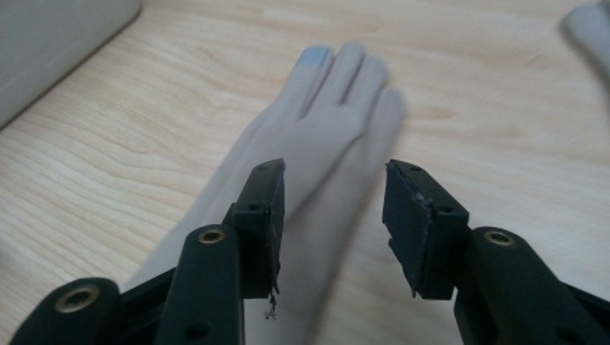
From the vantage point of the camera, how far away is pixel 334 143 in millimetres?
150

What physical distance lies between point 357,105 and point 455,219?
0.378 ft

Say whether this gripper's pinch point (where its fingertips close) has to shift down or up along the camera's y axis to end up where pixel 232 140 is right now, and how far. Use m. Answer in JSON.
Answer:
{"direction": "up", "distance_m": 0.026}

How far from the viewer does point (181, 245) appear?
158 mm

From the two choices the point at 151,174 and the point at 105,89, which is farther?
the point at 105,89

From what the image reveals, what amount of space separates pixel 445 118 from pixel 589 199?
0.076 metres

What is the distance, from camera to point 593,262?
0.131 meters

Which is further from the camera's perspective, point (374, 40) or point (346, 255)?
point (374, 40)

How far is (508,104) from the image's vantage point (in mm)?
180

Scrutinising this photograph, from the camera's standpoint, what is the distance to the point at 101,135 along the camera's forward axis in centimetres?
20.7

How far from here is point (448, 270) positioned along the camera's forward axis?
2.93 inches

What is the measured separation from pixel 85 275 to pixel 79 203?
4.6 cm

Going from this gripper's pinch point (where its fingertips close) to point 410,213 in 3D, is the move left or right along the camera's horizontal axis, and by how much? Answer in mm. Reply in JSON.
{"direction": "right", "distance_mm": 19}

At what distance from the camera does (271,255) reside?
0.075 m

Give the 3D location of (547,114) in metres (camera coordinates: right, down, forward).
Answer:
(0.135, -0.032, 0.173)

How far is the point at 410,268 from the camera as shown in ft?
0.267

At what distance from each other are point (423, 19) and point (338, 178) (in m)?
0.161

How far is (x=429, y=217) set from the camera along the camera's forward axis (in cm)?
7.3

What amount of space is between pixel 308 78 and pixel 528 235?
144 millimetres

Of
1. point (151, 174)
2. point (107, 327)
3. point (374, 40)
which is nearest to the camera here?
point (107, 327)

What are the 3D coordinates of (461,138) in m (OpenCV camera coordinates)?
(0.086, -0.018, 0.171)

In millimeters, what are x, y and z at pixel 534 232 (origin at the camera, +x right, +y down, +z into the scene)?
(104, 27, 141)

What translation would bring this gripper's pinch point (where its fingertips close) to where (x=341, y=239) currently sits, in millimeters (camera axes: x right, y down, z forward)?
(8, 24, 30)

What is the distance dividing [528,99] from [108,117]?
0.880 ft

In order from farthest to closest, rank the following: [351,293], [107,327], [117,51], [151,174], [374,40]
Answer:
[117,51] > [374,40] > [151,174] > [351,293] > [107,327]

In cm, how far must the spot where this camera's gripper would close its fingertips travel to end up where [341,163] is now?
3.8

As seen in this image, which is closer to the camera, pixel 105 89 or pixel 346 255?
pixel 346 255
